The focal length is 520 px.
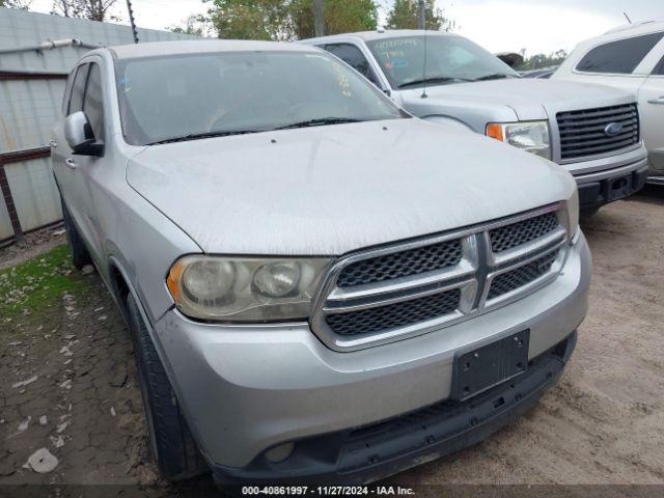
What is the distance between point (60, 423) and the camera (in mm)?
2643

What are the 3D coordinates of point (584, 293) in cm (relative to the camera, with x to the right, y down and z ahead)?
(104, 18, 215)

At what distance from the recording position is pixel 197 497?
210 cm

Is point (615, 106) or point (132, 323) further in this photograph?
point (615, 106)

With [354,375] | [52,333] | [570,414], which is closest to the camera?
[354,375]

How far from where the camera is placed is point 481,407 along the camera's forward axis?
1.91m

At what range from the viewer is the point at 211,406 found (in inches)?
61.4

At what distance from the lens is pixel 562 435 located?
7.55 ft

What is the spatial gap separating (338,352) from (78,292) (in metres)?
3.45

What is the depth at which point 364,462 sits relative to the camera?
1688 millimetres

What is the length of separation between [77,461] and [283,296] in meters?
1.50

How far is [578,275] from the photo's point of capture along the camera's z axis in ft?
7.05

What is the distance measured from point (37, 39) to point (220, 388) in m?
7.11

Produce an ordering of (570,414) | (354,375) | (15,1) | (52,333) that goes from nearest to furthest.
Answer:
1. (354,375)
2. (570,414)
3. (52,333)
4. (15,1)

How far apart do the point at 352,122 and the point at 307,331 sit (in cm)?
154

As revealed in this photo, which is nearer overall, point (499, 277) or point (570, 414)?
point (499, 277)

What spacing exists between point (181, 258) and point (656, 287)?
3.41 metres

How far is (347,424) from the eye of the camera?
1.61 m

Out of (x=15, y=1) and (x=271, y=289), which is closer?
(x=271, y=289)

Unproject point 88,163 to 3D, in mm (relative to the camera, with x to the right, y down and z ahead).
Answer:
(-1303, -458, 2801)

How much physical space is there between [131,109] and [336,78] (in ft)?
4.12

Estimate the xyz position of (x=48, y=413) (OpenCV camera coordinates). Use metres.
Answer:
(-1.48, 0.86, 2.74)

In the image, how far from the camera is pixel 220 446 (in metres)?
1.60
